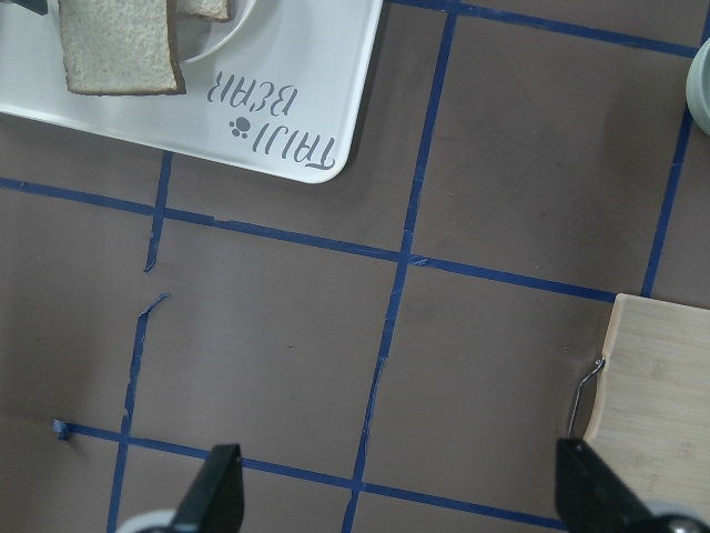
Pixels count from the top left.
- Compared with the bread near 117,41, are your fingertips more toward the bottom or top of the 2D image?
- bottom
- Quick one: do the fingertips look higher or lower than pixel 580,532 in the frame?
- higher
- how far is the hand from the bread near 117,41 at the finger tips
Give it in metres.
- 0.447 m
